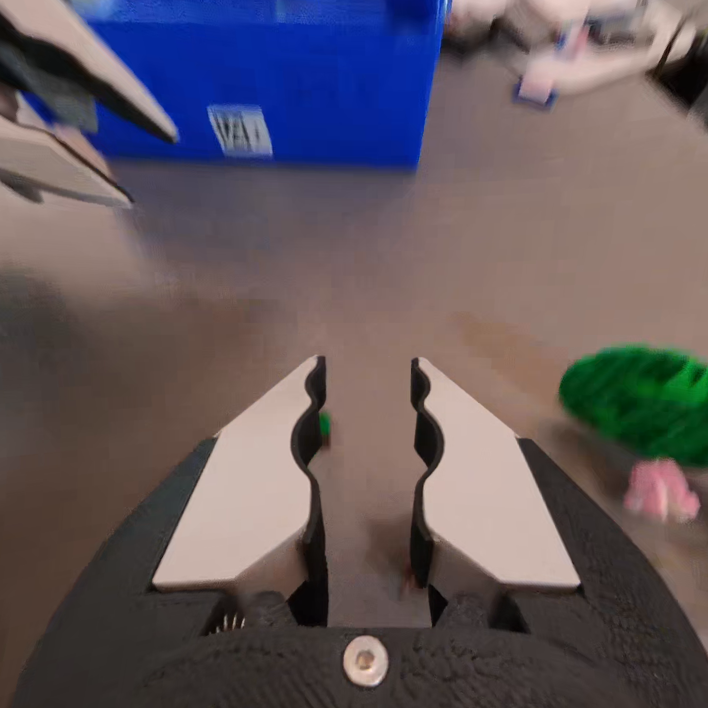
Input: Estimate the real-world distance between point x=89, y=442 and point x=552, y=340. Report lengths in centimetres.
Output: Estimated: 28.6 centimetres.
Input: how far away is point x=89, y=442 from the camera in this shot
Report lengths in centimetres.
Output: The camera is 22.6 centimetres from point x=89, y=442.
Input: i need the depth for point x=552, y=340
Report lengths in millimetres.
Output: The depth is 238 millimetres.
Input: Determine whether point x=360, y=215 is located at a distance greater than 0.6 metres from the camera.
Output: no
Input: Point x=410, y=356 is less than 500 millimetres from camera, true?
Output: yes
